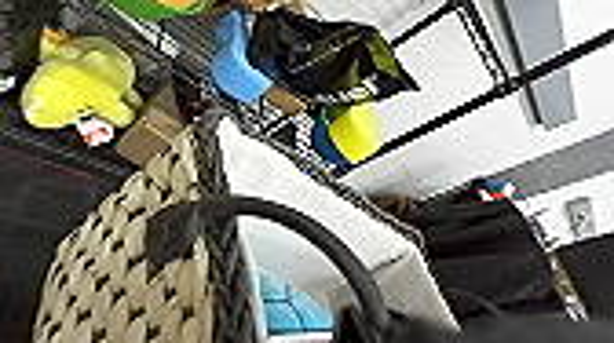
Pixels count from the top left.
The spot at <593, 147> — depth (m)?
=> about 1.696 m
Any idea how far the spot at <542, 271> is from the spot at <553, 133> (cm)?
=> about 72.3 cm
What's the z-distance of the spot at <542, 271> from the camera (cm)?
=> about 121.1 cm
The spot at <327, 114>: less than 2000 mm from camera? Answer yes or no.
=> yes
